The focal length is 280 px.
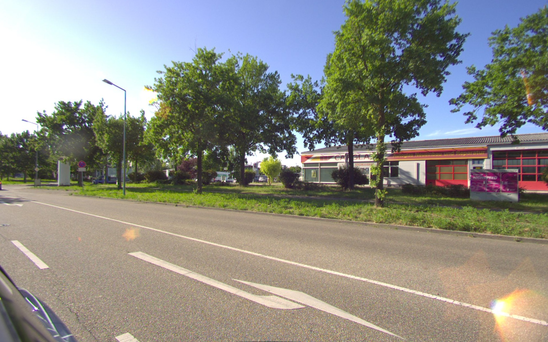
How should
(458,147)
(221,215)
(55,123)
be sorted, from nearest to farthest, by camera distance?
(221,215) < (458,147) < (55,123)

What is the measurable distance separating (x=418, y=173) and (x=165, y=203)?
24.2m

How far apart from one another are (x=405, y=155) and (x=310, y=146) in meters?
11.4

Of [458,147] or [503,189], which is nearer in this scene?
[503,189]

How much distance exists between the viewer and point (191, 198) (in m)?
17.9

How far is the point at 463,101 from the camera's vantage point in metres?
18.1

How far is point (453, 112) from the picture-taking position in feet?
57.2

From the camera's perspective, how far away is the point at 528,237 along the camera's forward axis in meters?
7.42

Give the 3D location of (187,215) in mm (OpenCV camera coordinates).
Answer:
(-3524, 1900, 12126)

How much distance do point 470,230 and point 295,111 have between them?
69.7 ft

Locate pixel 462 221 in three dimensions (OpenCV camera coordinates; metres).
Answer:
(6.24, 1.61, 9.24)

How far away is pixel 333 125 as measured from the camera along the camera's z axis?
19.0 m

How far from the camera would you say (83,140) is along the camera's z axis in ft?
117

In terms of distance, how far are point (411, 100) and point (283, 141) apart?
17.0 meters

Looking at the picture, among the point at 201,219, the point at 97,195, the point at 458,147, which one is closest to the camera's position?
the point at 201,219

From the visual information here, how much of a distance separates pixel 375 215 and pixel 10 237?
10.9 meters

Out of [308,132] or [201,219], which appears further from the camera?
[308,132]

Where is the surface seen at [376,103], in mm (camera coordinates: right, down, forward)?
(4532, -2723, 12064)

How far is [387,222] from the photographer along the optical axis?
9.71 meters

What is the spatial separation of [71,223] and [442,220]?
39.5 ft

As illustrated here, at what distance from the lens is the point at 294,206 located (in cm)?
1330

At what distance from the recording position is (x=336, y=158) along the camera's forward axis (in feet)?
112
